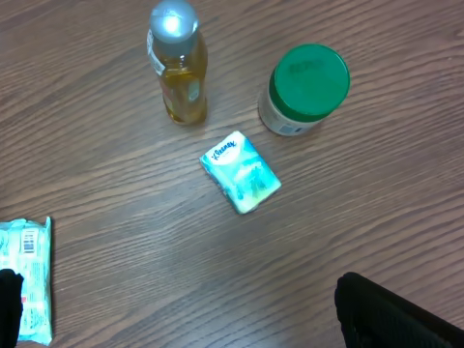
**Question:** Is the bottle at <178, 62> or the tissue pack at <240, 172> located farther from the gripper's fingertips?
**Answer:** the tissue pack

**Question:** Please indicate whether the green-lidded jar at <305, 88> is to the left or right of the robot's gripper in the image.
**Answer:** right

**Question:** If the robot picked up the green-lidded jar at <305, 88>, which way would it have to carry it in the image to reach the tissue pack at <240, 172>, down or up?
**Answer:** down

**Question:** Would the fingertips overshoot the green-lidded jar at <305, 88> if the gripper advanced 16 inches? Yes or no?
**Answer:** yes

